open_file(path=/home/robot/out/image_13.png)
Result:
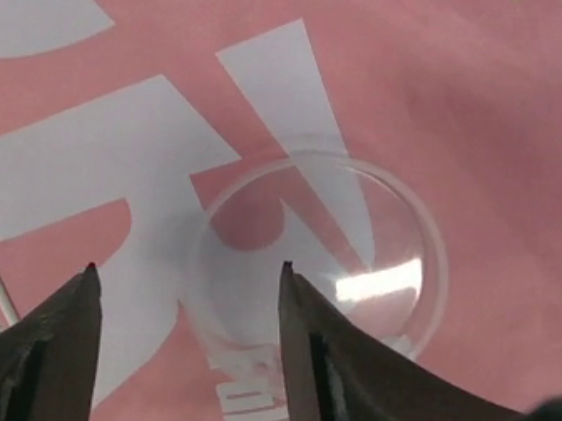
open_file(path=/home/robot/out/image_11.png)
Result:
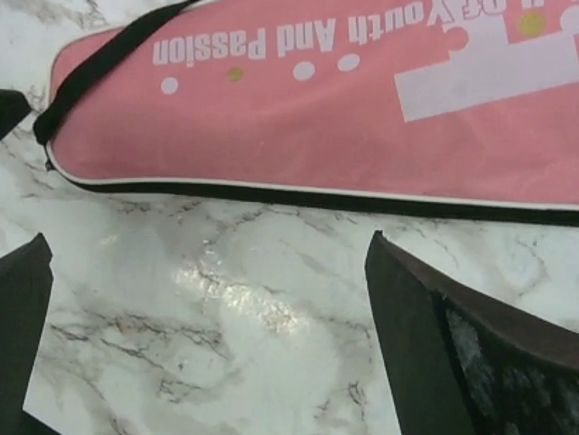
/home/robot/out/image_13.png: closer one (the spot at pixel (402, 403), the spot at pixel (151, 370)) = the spot at pixel (402, 403)
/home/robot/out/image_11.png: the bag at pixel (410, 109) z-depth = 28 centimeters
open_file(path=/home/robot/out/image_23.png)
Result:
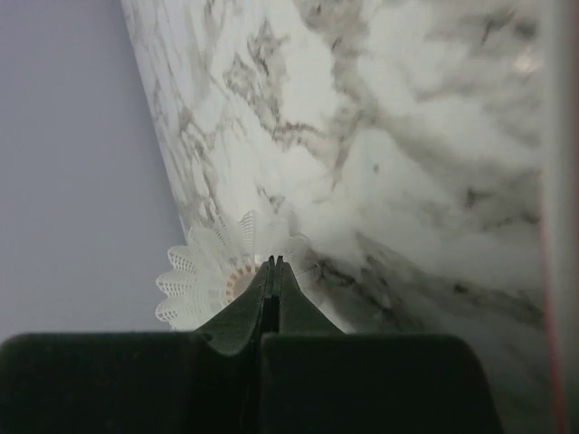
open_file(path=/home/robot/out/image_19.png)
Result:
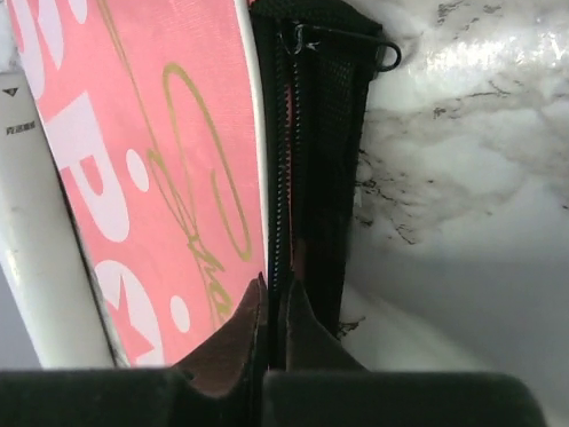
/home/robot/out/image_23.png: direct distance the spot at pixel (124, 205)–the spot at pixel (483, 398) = 63 centimeters
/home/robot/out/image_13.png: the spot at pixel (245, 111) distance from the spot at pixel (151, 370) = 8 centimeters
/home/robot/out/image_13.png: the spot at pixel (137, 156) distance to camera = 17 centimeters
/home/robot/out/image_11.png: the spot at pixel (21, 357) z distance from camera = 13 centimeters
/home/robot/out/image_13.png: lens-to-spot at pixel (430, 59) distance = 16 centimeters
